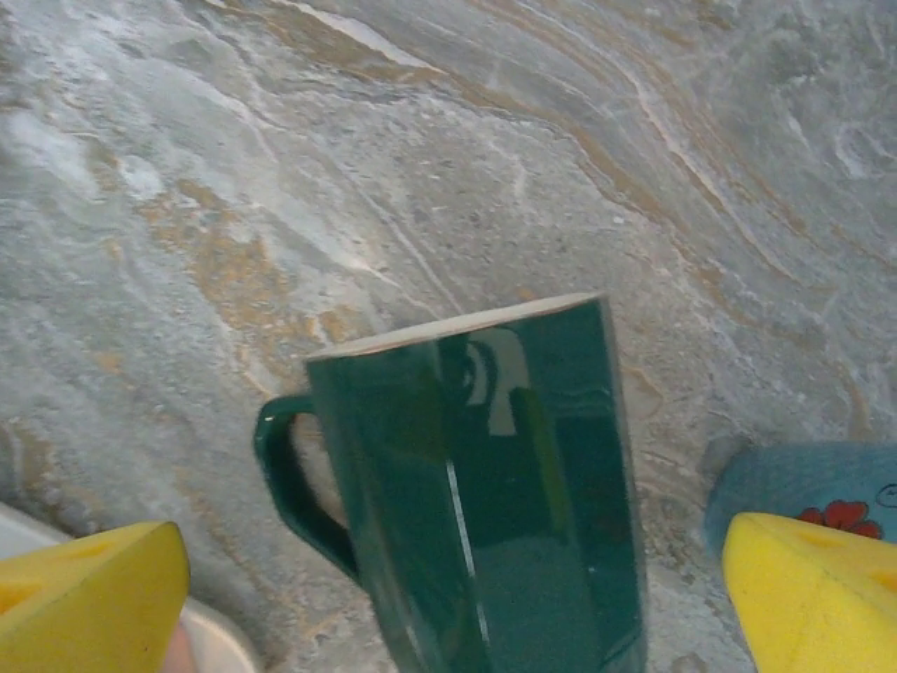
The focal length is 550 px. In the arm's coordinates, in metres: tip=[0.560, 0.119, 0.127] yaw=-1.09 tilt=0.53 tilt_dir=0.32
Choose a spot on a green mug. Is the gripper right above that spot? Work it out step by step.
Green mug: pixel (474, 428)
Going straight down, the gripper lands at: (446, 514)
Error right in the image ≈ 0.006 m
Error up in the image ≈ 0.018 m
Image right, in the arm's axes = (cos(yaw), sin(yaw)) = (cos(-1.09), sin(-1.09)) = (0.462, -0.887)
Image up, in the arm's axes = (-sin(yaw), cos(yaw)) = (0.887, 0.462)
Move = error right × image right + error up × image up = 0.006 × (0.462, -0.887) + 0.018 × (0.887, 0.462) = (0.019, 0.003) m
New position = tip + move = (0.560, 0.119) + (0.019, 0.003) = (0.579, 0.122) m
Distance to move = √(0.019² + 0.003²) = 0.019 m
Lined up (within 0.02 m)? 0.019 < 0.02, so yes
